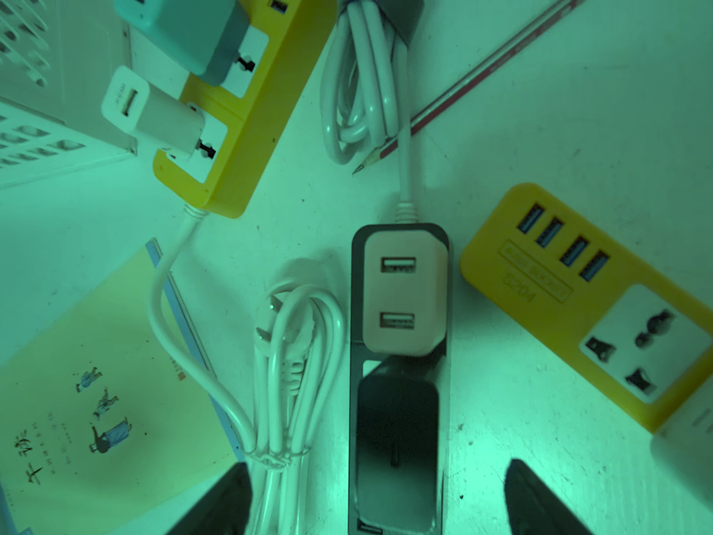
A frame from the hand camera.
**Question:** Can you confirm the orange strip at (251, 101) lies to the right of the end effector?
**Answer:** nope

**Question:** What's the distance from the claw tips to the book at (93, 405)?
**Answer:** approx. 28.2 centimeters

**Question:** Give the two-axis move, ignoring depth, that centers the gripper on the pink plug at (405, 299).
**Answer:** 0.8 centimeters right, 3.3 centimeters up

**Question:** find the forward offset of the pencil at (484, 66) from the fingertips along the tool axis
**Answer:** approx. 14.4 centimeters

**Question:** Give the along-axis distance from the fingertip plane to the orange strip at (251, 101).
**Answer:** approx. 14.8 centimeters

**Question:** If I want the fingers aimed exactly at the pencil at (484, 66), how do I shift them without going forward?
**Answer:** 5.3 centimeters right, 11.0 centimeters up

